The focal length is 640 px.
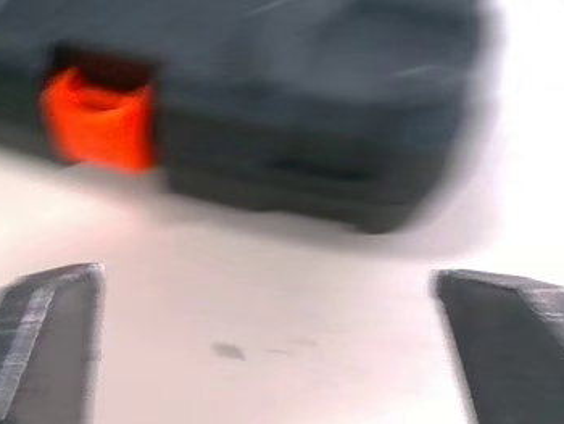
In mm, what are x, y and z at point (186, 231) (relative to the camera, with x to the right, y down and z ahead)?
(-32, 7, 209)

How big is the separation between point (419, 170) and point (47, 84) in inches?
4.63

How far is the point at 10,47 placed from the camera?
0.192 meters

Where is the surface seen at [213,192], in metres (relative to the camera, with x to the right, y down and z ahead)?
(-0.023, -0.006, 0.211)

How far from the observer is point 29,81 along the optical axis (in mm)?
195

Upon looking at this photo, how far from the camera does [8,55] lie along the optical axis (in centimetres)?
19.2

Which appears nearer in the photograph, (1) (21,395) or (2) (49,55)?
(1) (21,395)

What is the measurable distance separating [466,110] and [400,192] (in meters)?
0.032

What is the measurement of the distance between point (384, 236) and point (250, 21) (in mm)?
81

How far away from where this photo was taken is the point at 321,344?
0.627 ft

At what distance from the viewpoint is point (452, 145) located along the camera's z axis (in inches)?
7.86

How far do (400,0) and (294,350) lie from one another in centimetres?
11.8

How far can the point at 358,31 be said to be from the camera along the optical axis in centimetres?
20.6

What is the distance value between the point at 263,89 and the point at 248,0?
0.035m

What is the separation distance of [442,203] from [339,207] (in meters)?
0.034

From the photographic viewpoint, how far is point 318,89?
0.193m

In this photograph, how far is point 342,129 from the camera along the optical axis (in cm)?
19.5

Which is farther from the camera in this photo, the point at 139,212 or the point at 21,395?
the point at 139,212

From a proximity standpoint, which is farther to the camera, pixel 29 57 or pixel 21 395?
pixel 29 57

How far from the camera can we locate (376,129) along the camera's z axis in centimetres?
19.5

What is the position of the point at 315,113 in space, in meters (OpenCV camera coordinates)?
(0.009, -0.029, 0.194)
